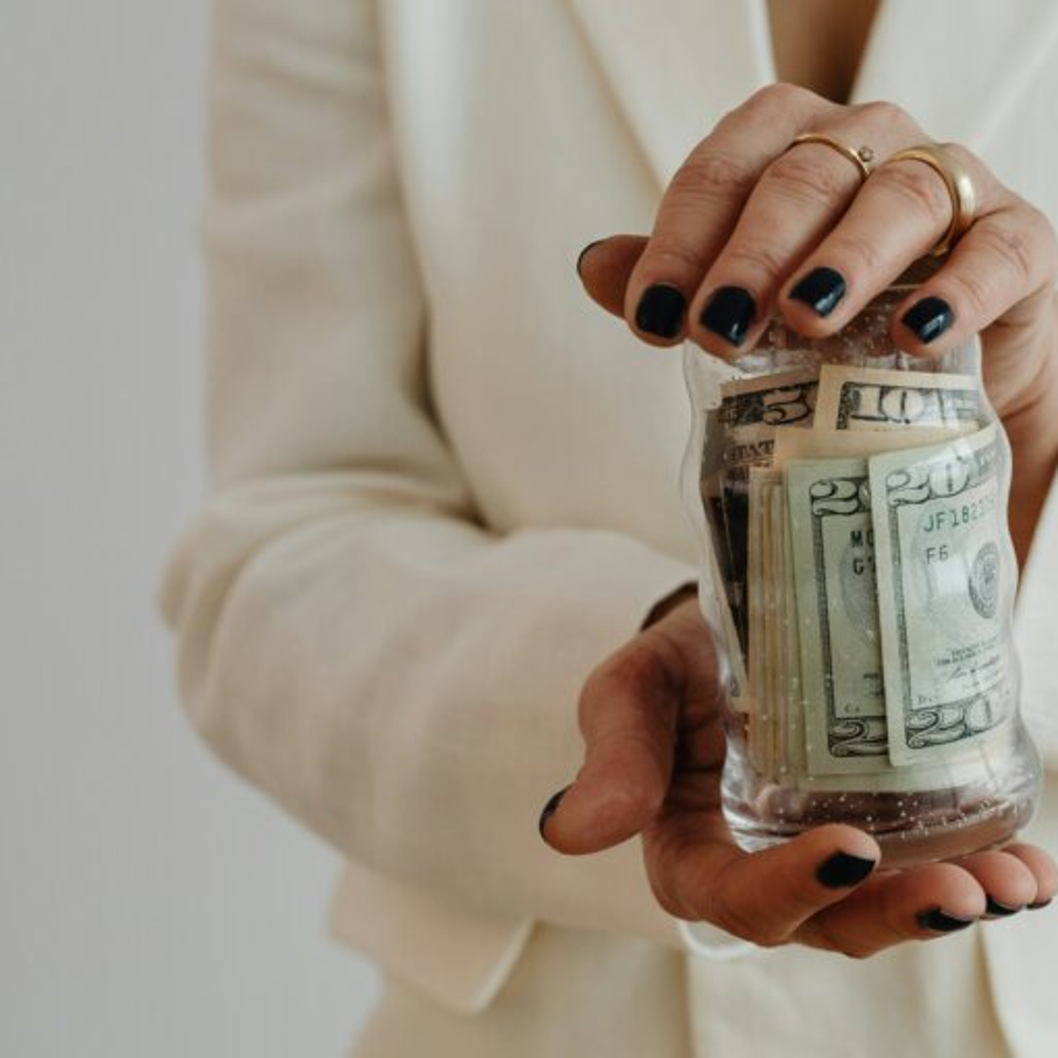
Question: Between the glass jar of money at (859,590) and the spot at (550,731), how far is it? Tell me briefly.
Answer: Roughly 20.6 centimeters in a straight line.

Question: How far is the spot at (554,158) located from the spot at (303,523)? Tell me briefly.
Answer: I get 14.2 centimeters.

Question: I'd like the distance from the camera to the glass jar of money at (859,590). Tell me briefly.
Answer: 74.4 centimeters, roughly.

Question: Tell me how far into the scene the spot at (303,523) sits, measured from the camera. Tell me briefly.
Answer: 100.3 centimeters, roughly.

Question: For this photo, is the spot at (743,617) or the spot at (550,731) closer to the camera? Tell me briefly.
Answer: The spot at (743,617).

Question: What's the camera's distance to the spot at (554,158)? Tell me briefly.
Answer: About 97.9 centimeters.

